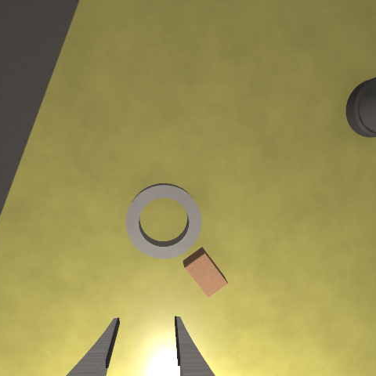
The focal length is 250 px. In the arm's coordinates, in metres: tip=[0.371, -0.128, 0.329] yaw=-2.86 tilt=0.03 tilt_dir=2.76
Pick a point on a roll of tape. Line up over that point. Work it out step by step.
Roll of tape: at (169, 245)
Where the gripper would land: (153, 215)
Offset right in the image ~ 0.025 m
Offset up in the image ~ -0.043 m
Image right, in the arm's axes = (cos(yaw), sin(yaw)) = (cos(-2.86), sin(-2.86)) = (-0.961, -0.278)
Image up, in the arm's axes = (-sin(yaw), cos(yaw)) = (0.278, -0.961)
Move = offset right * image right + offset up * image up = 0.025 * (-0.961, -0.278) + (-0.043) * (0.278, -0.961) = (-0.036, 0.034) m
Goal = tip + move = (0.371, -0.128) + (-0.036, 0.034) = (0.335, -0.094) m
Length of the move = sqrt((-0.036)**2 + 0.034**2) = 0.050 m
Lined up before the move (within 0.02 m)? 0.050 >= 0.02, so no
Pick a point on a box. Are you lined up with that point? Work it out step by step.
Box: at (204, 272)
Where the gripper would land: (153, 215)
Offset right in the image ~ 0.079 m
Offset up in the image ~ -0.086 m
Image right, in the arm's axes = (cos(yaw), sin(yaw)) = (cos(-2.86), sin(-2.86)) = (-0.961, -0.278)
Image up, in the arm's axes = (-sin(yaw), cos(yaw)) = (0.278, -0.961)
Move = offset right * image right + offset up * image up = 0.079 * (-0.961, -0.278) + (-0.086) * (0.278, -0.961) = (-0.100, 0.061) m
Goal = tip + move = (0.371, -0.128) + (-0.100, 0.061) = (0.271, -0.067) m
Length of the move = sqrt((-0.100)**2 + 0.061**2) = 0.117 m
Lined up (within 0.02 m)? 0.117 >= 0.02, so no
